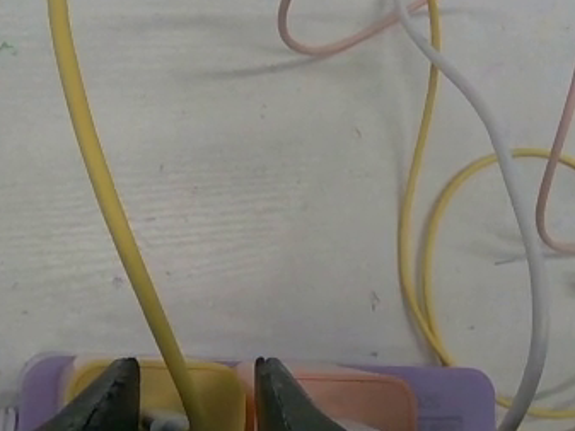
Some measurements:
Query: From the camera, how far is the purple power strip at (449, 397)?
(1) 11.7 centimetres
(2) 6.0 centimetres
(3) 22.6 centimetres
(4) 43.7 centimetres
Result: (3) 22.6 centimetres
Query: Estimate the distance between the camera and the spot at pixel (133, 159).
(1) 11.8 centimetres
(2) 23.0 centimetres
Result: (2) 23.0 centimetres
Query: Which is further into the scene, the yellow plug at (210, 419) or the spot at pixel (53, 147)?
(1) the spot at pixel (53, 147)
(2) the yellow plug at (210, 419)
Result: (1) the spot at pixel (53, 147)
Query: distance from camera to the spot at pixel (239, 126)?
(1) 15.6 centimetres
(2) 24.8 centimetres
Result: (2) 24.8 centimetres
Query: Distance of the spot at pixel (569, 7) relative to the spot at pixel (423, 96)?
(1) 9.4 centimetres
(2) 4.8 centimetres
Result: (1) 9.4 centimetres
